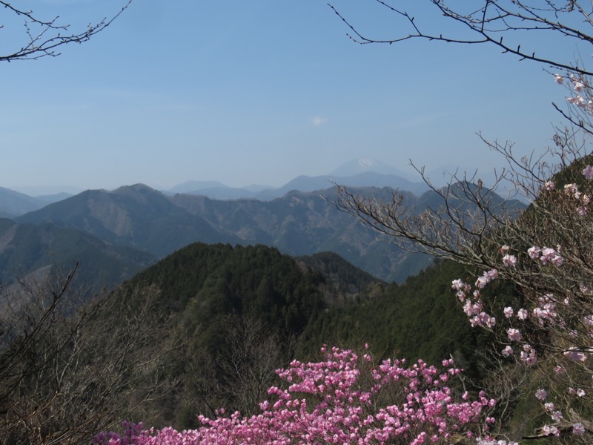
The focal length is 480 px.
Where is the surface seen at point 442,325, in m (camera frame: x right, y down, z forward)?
(9.41, 6.68, 30.94)

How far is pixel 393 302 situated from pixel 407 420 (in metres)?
36.6

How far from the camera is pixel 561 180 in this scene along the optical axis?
5.34 meters

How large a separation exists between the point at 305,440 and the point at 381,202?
4983mm

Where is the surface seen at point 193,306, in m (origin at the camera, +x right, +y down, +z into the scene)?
(-11.06, 9.00, 51.25)

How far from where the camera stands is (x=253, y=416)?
9.12m

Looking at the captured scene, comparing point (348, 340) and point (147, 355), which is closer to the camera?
point (147, 355)

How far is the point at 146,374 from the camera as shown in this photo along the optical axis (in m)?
15.9

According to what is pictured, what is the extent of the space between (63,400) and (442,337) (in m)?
24.7

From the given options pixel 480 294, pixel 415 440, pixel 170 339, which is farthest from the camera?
pixel 170 339

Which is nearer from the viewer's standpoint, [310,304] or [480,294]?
[480,294]

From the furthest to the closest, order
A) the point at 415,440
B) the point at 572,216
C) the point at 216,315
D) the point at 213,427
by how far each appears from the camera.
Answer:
the point at 216,315 → the point at 213,427 → the point at 415,440 → the point at 572,216

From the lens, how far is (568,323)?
4.96m

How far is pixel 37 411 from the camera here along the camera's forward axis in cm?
373

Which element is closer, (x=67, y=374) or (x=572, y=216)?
(x=572, y=216)

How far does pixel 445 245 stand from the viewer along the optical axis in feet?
14.6

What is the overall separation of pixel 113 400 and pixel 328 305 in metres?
43.1

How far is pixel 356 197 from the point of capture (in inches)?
183

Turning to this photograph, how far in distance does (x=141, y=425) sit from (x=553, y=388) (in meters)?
5.50

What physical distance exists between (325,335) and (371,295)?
12.8 meters

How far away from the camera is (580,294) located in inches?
156

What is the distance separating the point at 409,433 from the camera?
7520 mm

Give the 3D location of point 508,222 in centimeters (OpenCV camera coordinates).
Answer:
(212, 0, 478)
